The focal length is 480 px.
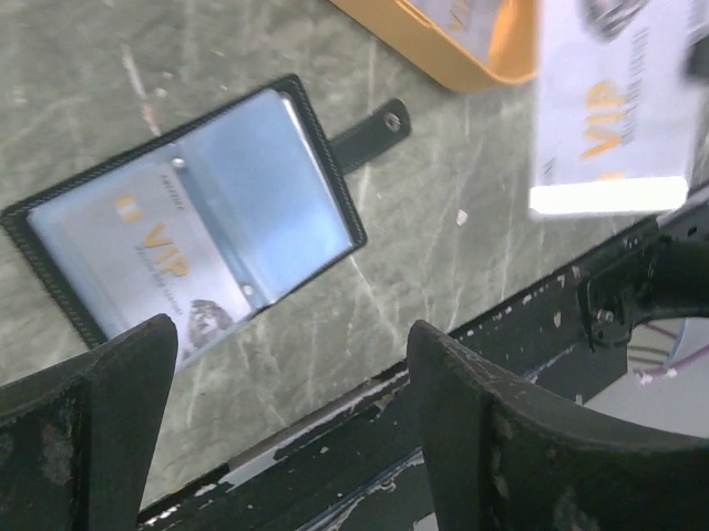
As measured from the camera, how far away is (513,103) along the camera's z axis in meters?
0.342

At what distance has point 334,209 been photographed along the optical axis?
268mm

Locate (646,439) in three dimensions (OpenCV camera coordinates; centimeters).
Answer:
(3.4, 2.0, 5.9)

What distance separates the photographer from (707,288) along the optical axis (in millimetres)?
394

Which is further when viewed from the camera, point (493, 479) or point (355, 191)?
point (355, 191)

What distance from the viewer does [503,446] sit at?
0.078 m

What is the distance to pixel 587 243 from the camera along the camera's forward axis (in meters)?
0.407

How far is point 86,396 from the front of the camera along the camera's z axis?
8.5cm

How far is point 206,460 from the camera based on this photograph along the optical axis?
0.255 meters

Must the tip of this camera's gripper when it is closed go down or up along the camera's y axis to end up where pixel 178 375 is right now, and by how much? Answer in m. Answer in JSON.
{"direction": "down", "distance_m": 0.039}

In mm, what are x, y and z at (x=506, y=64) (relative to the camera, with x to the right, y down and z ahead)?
(95, -127, 311)

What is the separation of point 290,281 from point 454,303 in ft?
0.431

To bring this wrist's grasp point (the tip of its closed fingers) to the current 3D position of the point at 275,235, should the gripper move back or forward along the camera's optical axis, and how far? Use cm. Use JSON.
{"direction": "forward", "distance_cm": 10.1}

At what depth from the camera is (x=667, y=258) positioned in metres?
0.423

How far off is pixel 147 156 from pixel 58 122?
1.56 inches

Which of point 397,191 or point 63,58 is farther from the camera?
point 397,191

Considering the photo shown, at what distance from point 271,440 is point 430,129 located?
21.4cm

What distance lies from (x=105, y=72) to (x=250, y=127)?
0.228ft

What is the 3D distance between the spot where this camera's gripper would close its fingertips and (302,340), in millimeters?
132

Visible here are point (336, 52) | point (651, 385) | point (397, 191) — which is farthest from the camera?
point (651, 385)

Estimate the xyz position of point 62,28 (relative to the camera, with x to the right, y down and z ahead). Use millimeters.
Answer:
(-126, -103, 194)

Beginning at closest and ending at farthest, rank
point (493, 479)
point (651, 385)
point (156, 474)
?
point (493, 479) → point (156, 474) → point (651, 385)

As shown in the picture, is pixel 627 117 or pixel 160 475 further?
pixel 160 475

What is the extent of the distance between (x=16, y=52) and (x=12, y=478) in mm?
195

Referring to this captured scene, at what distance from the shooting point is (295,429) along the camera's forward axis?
28.3 centimetres

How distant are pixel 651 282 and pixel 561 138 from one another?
305mm

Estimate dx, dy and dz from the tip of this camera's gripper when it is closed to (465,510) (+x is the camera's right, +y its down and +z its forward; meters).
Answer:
(0.042, 0.030, -0.052)
